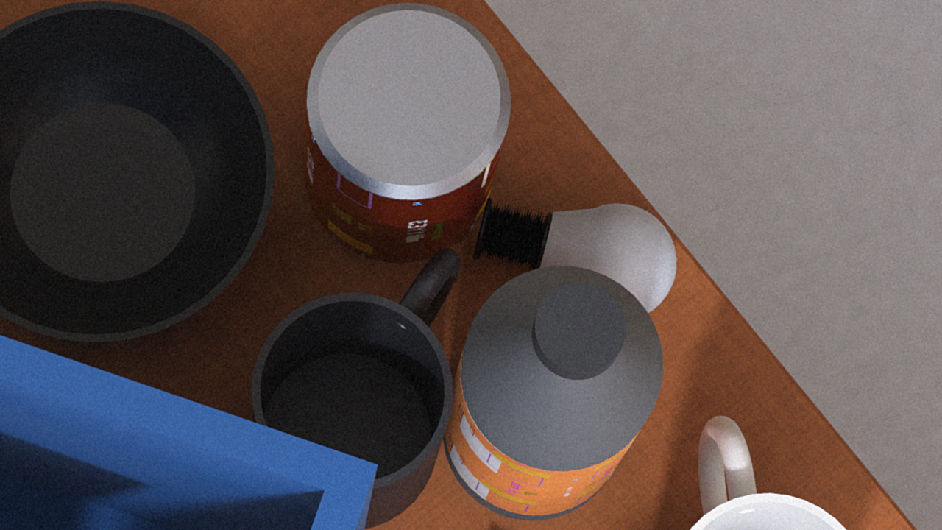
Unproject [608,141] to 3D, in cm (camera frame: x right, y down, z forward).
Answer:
(8.5, -7.6, 193.8)

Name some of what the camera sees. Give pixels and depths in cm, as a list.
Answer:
- can [404, 131]: 112.8 cm
- mug [365, 382]: 121.4 cm

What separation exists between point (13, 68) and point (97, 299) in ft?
0.313

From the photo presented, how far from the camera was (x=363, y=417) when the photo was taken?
3.973 ft

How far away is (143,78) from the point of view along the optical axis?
1227mm

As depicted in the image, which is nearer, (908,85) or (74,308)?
(74,308)

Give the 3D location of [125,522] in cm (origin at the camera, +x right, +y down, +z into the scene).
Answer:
(-13.2, 9.8, 119.7)

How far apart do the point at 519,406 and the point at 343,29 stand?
165 mm

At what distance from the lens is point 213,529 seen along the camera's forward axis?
1159 millimetres

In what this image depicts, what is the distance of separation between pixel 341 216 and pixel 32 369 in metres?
0.220

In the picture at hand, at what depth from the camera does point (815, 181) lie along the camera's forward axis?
1.941 m

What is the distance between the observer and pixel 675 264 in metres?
1.205

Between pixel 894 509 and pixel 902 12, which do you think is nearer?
pixel 894 509

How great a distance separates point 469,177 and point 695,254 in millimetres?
809

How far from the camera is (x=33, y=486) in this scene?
1.198 m

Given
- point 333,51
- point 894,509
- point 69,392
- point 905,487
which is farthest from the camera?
point 905,487

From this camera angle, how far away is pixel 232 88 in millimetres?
1208

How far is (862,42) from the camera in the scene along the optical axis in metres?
1.963
